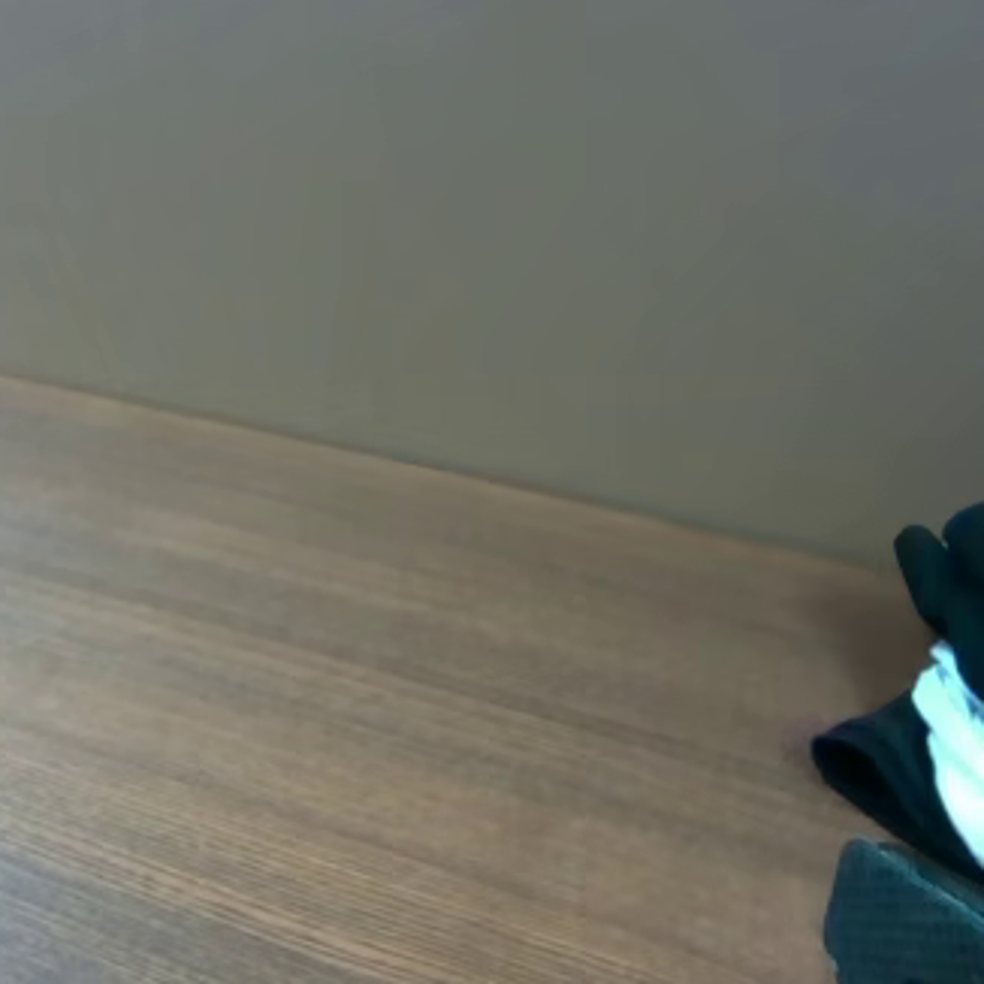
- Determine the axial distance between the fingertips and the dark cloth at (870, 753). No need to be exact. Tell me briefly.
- About 25 cm, forward only.
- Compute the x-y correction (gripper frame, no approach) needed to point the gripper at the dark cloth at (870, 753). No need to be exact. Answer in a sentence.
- It's 20 cm right and 18 cm down in the gripper's frame.
